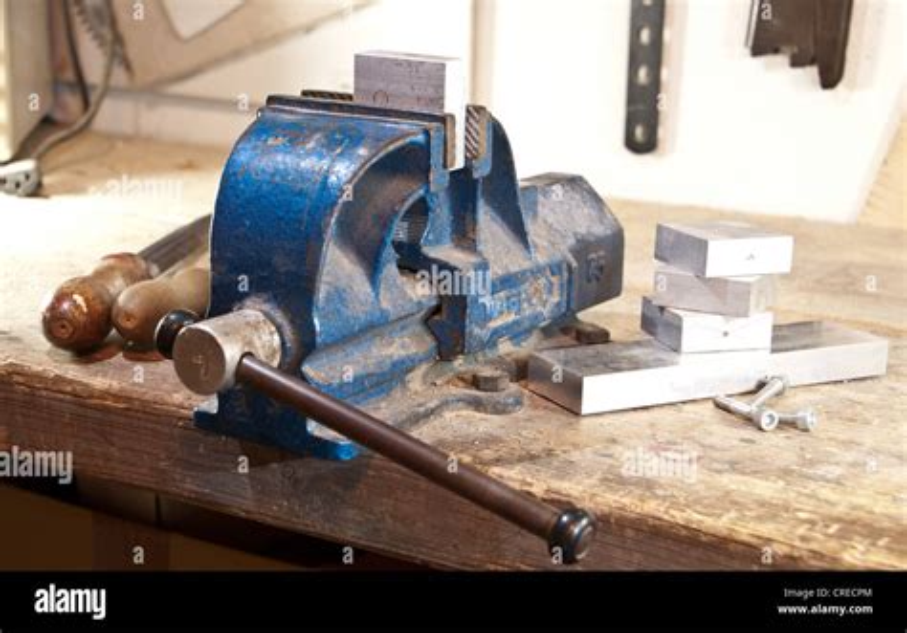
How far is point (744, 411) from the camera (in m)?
1.074
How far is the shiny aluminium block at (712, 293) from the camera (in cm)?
113.4
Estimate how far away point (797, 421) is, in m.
1.065
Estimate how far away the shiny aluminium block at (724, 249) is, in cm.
112.6
